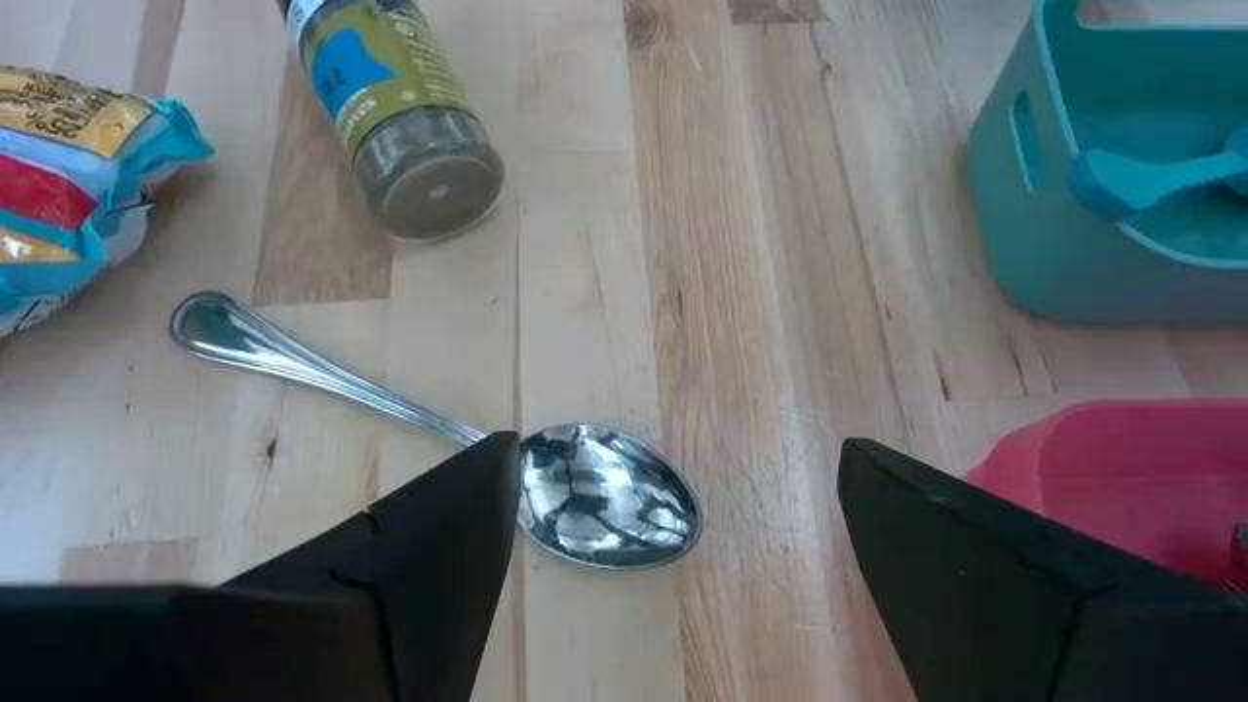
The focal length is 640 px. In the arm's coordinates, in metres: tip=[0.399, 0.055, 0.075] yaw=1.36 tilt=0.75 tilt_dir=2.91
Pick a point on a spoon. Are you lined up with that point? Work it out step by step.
Spoon: at (609, 504)
Where the gripper would land, going straight down: (660, 515)
Gap right in the image: about -0.014 m
Gap up in the image: about 0.003 m
Image right, in the arm's axes = (cos(yaw), sin(yaw)) = (cos(1.36), sin(1.36)) = (0.209, 0.978)
Image up, in the arm's axes = (-sin(yaw), cos(yaw)) = (-0.978, 0.209)
Move = gap right * image right + gap up * image up = -0.014 * (0.209, 0.978) + 0.003 * (-0.978, 0.209) = (-0.006, -0.013) m
Goal = tip + move = (0.399, 0.055) + (-0.006, -0.013) = (0.393, 0.042) m
Length of the move = sqrt((-0.006)^2 + (-0.013)^2) = 0.014 m
Lined up (within 0.02 m)? 0.014 < 0.02, so yes
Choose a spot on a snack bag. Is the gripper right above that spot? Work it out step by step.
Snack bag: at (98, 143)
Where the gripper would land, going straight down: (660, 515)
Gap right in the image: about -0.168 m
Gap up in the image: about 0.105 m
Image right, in the arm's axes = (cos(yaw), sin(yaw)) = (cos(1.36), sin(1.36)) = (0.209, 0.978)
Image up, in the arm's axes = (-sin(yaw), cos(yaw)) = (-0.978, 0.209)
Move = gap right * image right + gap up * image up = -0.168 * (0.209, 0.978) + 0.105 * (-0.978, 0.209) = (-0.138, -0.142) m
Goal = tip + move = (0.399, 0.055) + (-0.138, -0.142) = (0.261, -0.087) m
Length of the move = sqrt((-0.138)^2 + (-0.142)^2) = 0.198 m
Lined up (within 0.02 m)? 0.198 >= 0.02, so no
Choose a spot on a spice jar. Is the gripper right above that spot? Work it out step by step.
Spice jar: at (426, 164)
Where the gripper would land, going straight down: (660, 515)
Gap right in the image: about -0.069 m
Gap up in the image: about 0.097 m
Image right, in the arm's axes = (cos(yaw), sin(yaw)) = (cos(1.36), sin(1.36)) = (0.209, 0.978)
Image up, in the arm's axes = (-sin(yaw), cos(yaw)) = (-0.978, 0.209)
Move = gap right * image right + gap up * image up = -0.069 * (0.209, 0.978) + 0.097 * (-0.978, 0.209) = (-0.109, -0.047) m
Goal = tip + move = (0.399, 0.055) + (-0.109, -0.047) = (0.290, 0.008) m
Length of the move = sqrt((-0.109)^2 + (-0.047)^2) = 0.119 m
Lined up (within 0.02 m)? 0.119 >= 0.02, so no
